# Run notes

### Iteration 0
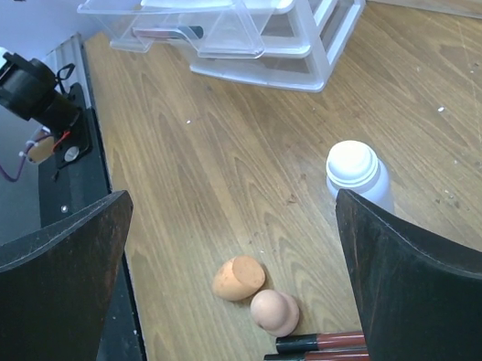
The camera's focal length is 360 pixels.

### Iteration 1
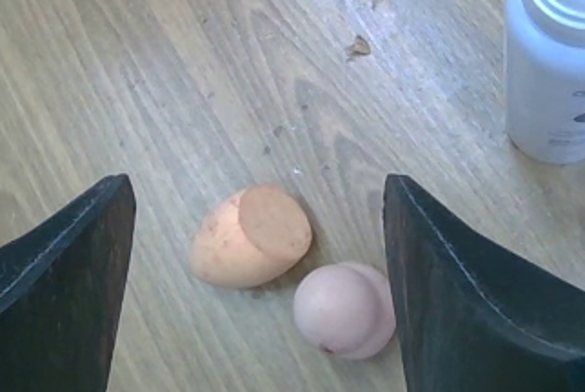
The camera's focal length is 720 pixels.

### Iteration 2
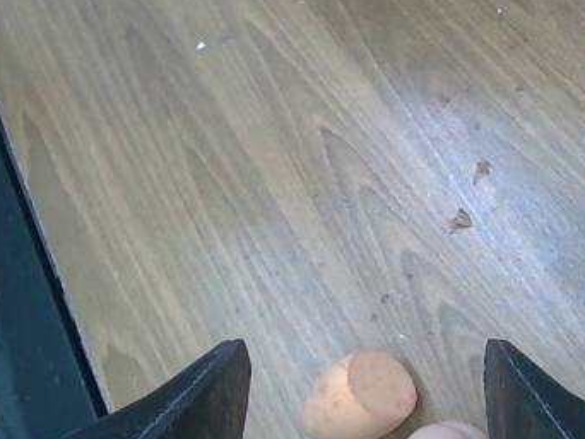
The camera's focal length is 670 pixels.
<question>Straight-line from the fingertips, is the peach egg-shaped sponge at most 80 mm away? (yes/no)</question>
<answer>no</answer>
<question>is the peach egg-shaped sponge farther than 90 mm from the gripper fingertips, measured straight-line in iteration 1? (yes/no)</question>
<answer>yes</answer>
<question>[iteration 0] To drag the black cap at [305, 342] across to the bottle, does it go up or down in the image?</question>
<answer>up</answer>
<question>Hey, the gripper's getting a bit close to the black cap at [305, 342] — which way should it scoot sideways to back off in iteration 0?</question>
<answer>left</answer>
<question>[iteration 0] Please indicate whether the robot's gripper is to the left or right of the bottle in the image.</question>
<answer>left</answer>
